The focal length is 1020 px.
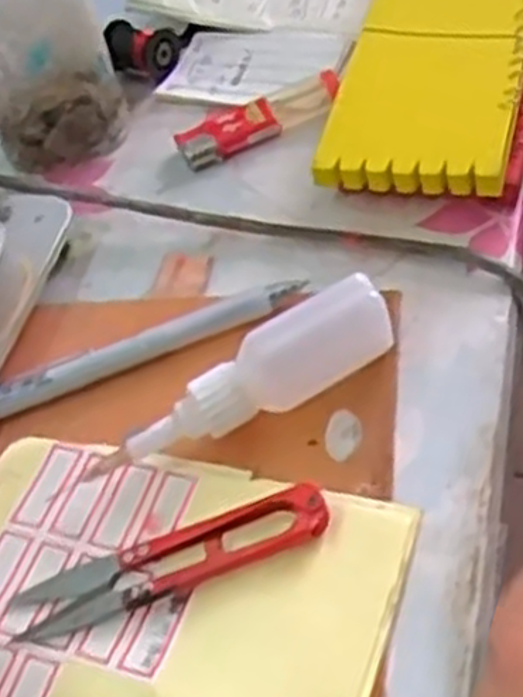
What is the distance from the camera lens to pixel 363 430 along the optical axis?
1.215ft

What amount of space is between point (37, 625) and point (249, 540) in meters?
0.070

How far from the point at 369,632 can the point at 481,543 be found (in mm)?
45

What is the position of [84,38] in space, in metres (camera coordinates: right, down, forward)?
(-0.080, -0.139, 0.454)

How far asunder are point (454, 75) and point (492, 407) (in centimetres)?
16.0

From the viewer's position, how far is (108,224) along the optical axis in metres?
0.461

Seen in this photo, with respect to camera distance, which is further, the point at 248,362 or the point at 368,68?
the point at 368,68

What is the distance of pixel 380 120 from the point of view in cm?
42.3

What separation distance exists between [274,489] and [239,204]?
145 mm

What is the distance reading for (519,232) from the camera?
16.24 inches

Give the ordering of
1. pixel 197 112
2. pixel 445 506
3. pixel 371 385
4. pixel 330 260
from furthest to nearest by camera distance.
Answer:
pixel 197 112 → pixel 330 260 → pixel 371 385 → pixel 445 506

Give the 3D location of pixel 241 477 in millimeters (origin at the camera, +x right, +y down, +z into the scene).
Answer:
(-6, 43, 365)

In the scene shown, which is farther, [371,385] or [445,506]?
[371,385]

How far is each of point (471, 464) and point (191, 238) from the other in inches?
6.40

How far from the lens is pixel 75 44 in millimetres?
451

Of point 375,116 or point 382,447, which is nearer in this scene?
point 382,447

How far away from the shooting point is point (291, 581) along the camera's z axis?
0.338m

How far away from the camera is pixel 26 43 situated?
0.446 meters

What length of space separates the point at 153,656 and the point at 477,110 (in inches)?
9.57

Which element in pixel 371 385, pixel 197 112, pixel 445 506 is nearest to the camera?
pixel 445 506

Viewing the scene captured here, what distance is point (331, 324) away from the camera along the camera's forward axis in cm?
36.3

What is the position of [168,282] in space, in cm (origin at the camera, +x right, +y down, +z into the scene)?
(-3.8, -2.8, 42.9)

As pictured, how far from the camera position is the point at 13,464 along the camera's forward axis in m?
0.387
